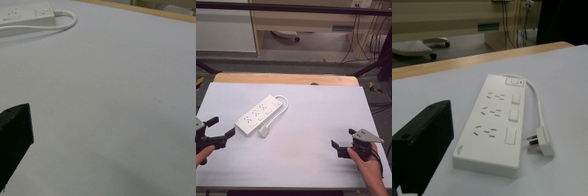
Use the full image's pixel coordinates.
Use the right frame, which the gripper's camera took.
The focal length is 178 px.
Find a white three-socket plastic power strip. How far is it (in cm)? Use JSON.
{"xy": [494, 122], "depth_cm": 27.5}
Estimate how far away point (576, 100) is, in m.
0.384
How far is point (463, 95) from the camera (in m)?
0.363
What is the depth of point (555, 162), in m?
0.257
